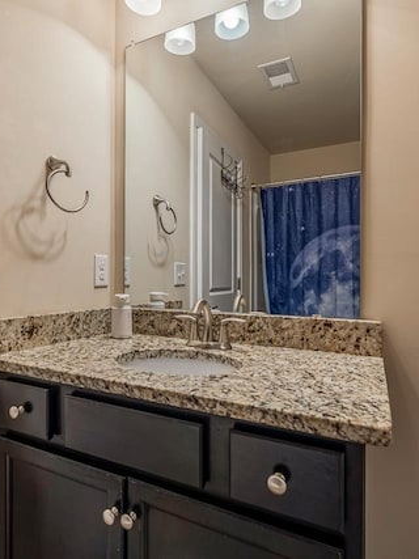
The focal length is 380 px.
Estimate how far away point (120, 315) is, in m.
1.34
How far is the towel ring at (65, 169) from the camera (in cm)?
121.7
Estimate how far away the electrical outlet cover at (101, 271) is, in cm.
143.4
